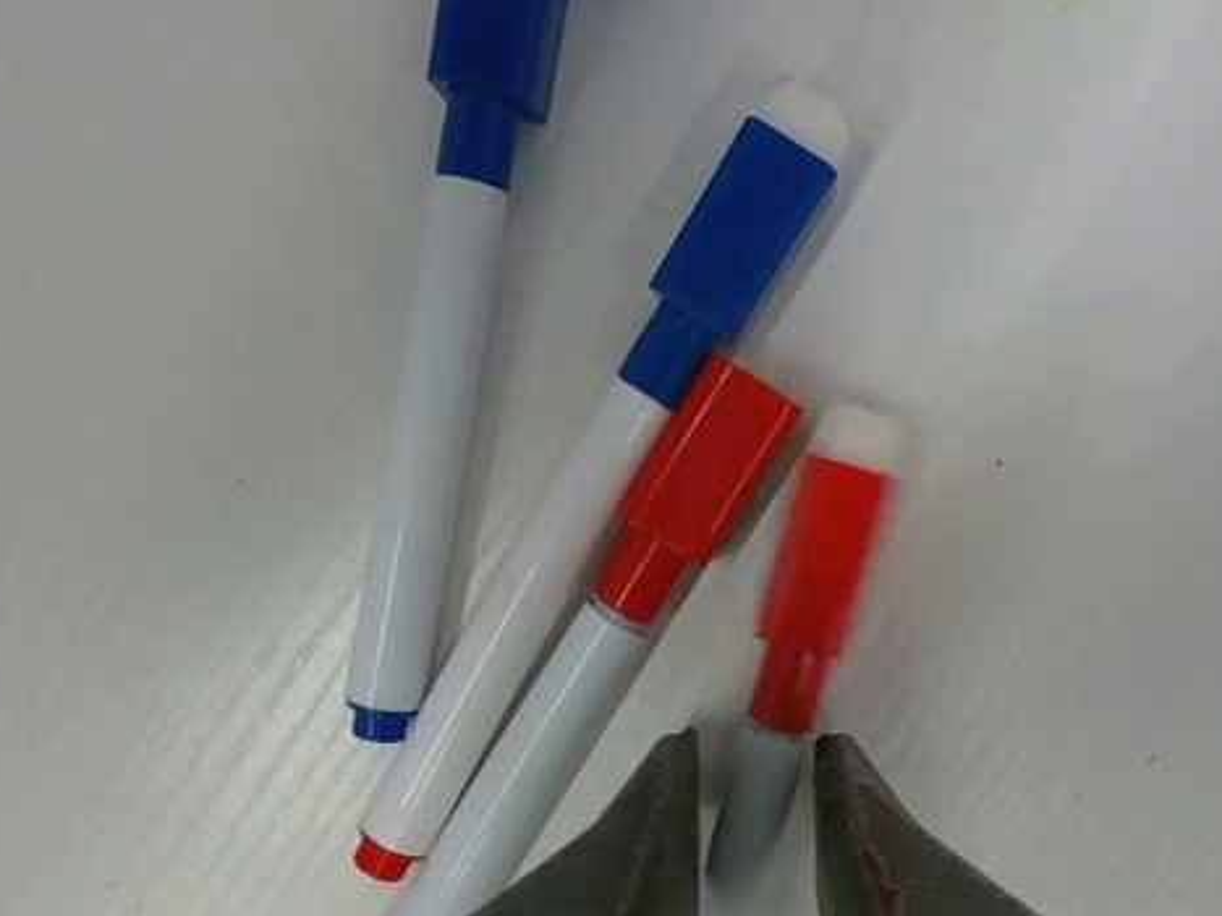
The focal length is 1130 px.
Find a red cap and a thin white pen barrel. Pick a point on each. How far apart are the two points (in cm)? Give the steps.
Red cap: at (715, 443), depth: about 13.9 cm
Thin white pen barrel: at (461, 244), depth: about 13.9 cm
Offset in the image plane: about 4.0 cm
Depth offset = 13.9 - 13.9 = 0.0 cm
Straight-line distance = sqrt(offset in the image plane^2 + depth offset^2) = sqrt(4.0^2 + 0.0^2) = 4.0 cm
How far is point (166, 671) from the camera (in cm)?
15.2
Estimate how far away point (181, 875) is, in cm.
15.6
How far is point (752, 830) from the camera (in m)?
0.154
